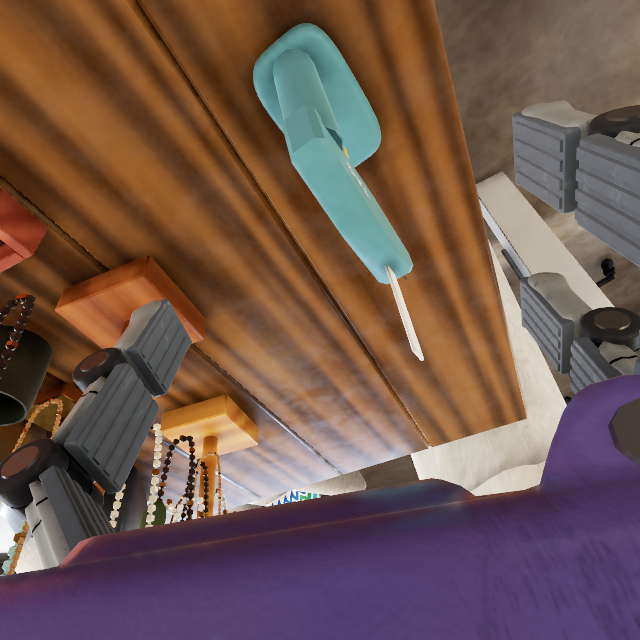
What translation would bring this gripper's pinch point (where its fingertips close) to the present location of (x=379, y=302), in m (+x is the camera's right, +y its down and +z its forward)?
(0.067, -0.010, 0.385)

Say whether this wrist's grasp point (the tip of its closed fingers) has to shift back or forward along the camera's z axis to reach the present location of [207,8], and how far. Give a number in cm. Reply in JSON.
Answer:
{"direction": "forward", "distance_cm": 15.5}

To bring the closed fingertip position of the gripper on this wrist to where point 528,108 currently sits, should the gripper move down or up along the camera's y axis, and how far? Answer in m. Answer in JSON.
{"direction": "up", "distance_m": 0.045}

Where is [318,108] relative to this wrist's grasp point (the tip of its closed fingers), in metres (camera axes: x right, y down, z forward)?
(-0.007, -0.113, 0.108)

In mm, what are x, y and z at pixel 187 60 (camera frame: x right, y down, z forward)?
(-100, -195, 323)

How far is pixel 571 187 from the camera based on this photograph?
10.2cm

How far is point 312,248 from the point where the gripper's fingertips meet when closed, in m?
0.321

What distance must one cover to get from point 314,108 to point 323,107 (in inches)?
0.73

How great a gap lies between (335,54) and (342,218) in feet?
0.506

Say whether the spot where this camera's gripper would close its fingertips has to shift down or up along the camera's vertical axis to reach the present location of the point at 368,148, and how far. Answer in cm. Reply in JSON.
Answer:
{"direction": "up", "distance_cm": 13.5}

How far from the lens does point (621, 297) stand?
88.25 inches

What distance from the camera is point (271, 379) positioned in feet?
2.044

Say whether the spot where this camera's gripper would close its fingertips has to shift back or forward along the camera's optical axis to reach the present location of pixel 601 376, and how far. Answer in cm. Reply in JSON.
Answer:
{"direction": "back", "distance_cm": 3.9}

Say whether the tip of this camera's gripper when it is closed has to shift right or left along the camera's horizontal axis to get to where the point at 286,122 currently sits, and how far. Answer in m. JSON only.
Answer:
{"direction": "left", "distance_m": 0.025}

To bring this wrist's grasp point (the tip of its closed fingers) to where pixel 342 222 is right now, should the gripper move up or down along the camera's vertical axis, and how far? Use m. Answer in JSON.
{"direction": "up", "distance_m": 0.044}

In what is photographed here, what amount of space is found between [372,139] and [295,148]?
158 millimetres

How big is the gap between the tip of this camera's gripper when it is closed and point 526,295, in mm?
63

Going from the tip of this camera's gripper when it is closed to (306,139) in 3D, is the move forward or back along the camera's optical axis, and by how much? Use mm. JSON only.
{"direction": "forward", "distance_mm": 81}

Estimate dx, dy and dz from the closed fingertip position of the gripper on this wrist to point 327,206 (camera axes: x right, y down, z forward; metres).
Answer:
(-0.002, -0.052, 0.095)

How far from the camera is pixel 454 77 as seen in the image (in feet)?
4.511
